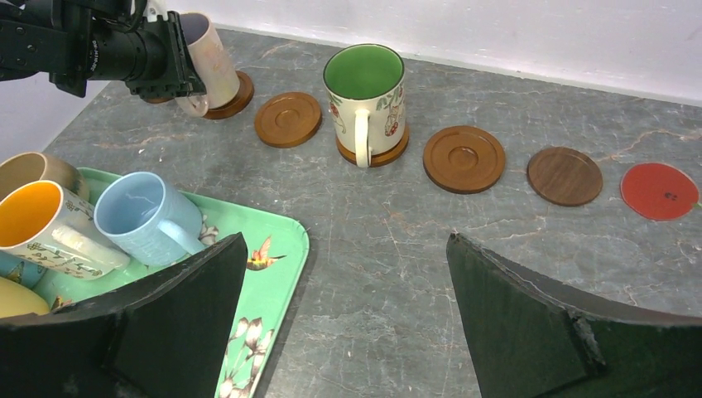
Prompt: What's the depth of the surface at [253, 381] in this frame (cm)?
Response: The surface at [253, 381] sits 38.2 cm from the camera.

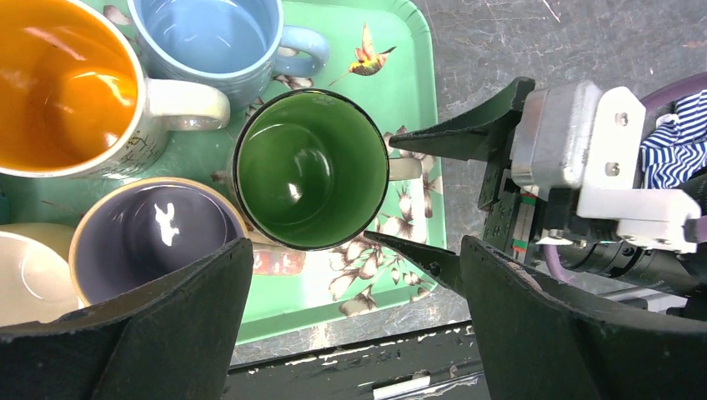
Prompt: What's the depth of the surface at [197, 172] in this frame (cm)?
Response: The surface at [197, 172] sits 30.0 cm from the camera.

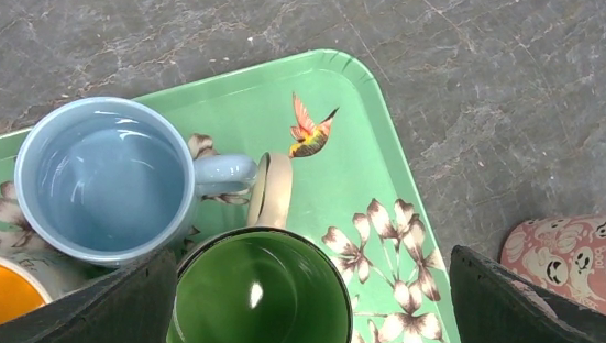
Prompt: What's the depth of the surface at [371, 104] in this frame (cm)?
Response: The surface at [371, 104] sits 39.4 cm from the camera.

